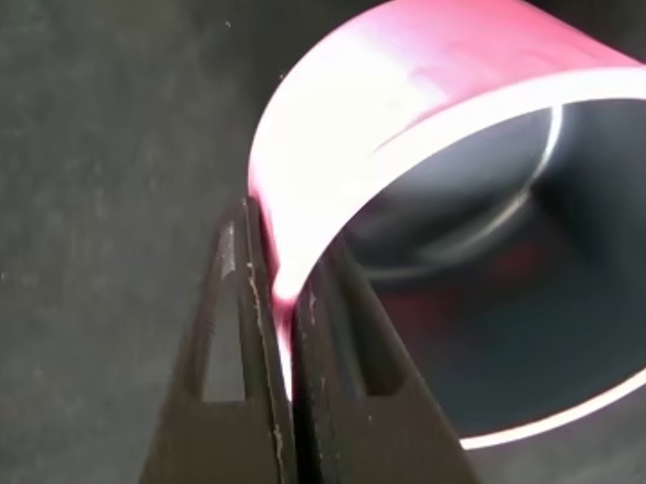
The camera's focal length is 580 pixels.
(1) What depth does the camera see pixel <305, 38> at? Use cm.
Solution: 13.1 cm from the camera.
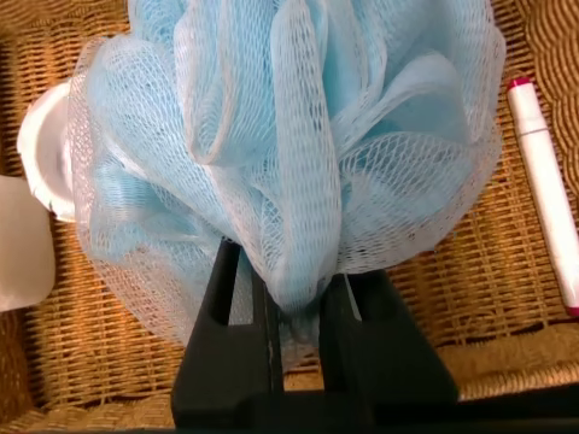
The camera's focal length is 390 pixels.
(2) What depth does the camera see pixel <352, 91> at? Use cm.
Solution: 8.9 cm from the camera.
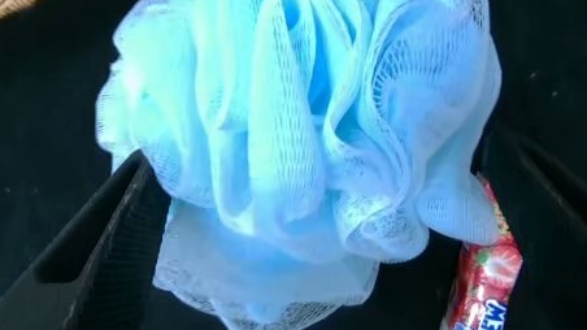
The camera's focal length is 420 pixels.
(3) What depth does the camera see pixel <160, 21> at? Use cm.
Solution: 10.4 cm from the camera.
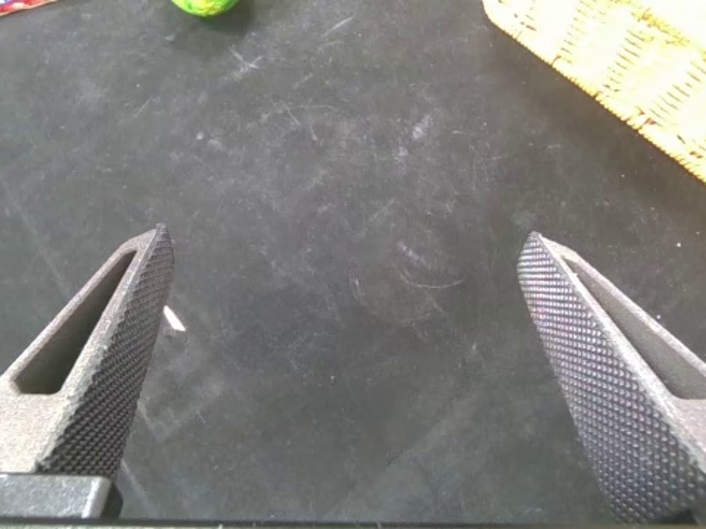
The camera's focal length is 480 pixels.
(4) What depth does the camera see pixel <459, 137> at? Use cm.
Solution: 28.8 cm from the camera.
